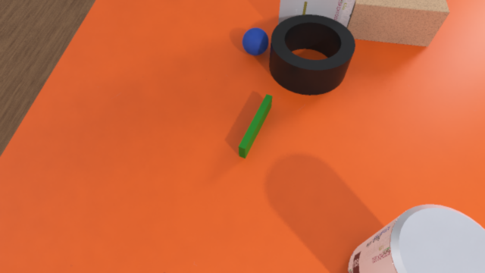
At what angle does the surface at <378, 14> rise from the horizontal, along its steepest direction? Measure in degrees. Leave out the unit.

90

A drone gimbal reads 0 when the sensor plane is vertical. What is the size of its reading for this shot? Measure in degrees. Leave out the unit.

57

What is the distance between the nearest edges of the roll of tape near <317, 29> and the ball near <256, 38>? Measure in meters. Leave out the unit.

0.007

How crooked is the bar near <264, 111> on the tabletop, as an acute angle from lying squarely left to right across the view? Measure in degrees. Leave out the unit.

66

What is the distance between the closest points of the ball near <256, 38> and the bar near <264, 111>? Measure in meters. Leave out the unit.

0.086

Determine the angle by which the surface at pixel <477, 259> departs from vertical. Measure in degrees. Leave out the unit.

90

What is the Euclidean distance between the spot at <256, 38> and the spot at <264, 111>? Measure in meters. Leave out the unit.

0.122

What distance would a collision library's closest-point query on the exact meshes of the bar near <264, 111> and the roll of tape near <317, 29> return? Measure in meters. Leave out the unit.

0.039

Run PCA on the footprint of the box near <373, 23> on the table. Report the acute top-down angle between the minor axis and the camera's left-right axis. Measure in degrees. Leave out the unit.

78

